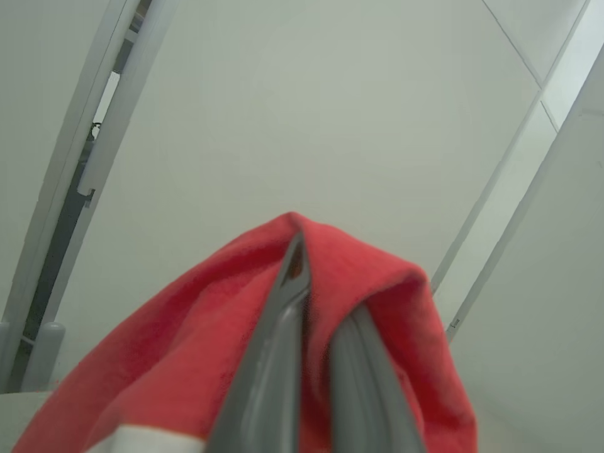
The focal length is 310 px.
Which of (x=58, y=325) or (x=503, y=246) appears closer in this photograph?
(x=58, y=325)

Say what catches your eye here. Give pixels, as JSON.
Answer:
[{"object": "soft bright red garment", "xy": [182, 340]}]

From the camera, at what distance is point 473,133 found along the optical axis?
0.904 meters

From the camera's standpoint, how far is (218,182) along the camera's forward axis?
0.593 m

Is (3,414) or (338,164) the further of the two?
(338,164)

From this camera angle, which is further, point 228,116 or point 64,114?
point 228,116

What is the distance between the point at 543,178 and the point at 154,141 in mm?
1100

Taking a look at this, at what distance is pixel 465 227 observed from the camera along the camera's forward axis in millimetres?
1089

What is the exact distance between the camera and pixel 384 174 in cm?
79.3

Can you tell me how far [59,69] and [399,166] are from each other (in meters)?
0.708

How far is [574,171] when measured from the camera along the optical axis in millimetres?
861

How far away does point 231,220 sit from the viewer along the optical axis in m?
0.639

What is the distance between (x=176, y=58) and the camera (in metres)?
0.483

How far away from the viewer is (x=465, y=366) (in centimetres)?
99.1

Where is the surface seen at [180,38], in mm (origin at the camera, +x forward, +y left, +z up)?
(473, 187, 291)

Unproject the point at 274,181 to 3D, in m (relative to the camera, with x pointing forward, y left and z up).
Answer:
(0.648, 0.057, 0.095)

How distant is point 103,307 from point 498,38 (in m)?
1.151

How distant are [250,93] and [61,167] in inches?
12.63
